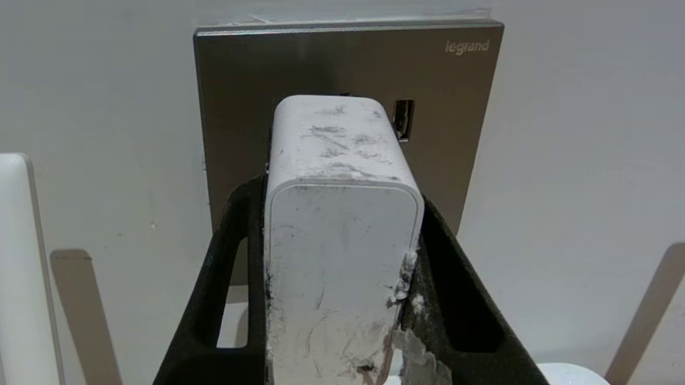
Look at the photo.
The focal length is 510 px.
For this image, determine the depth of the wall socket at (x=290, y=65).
About 5.8 inches
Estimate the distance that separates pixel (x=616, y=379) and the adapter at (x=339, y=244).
About 9.2 inches
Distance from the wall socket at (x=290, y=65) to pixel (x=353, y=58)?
About 0.7 inches
